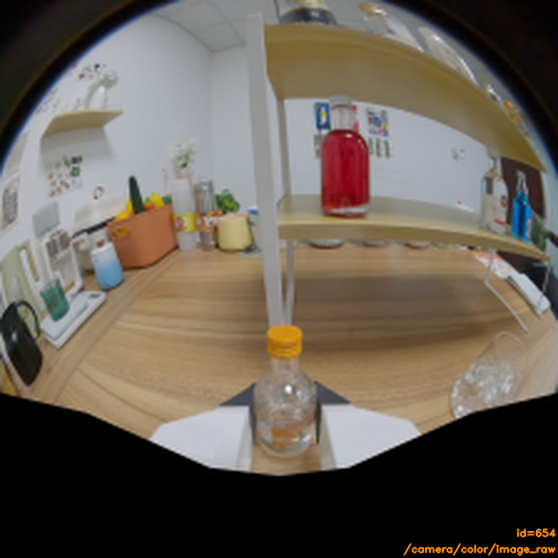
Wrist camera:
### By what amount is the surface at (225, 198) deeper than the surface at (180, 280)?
approximately 0.789 m

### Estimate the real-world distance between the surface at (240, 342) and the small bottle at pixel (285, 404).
approximately 0.181 m

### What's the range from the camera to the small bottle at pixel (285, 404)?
approximately 0.095 m

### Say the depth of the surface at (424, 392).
approximately 0.166 m

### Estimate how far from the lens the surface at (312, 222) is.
approximately 0.138 m

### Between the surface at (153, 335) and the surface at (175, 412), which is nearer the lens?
the surface at (175, 412)

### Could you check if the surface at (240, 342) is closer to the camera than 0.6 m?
yes

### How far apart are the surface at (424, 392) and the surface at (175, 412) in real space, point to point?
approximately 0.258 m

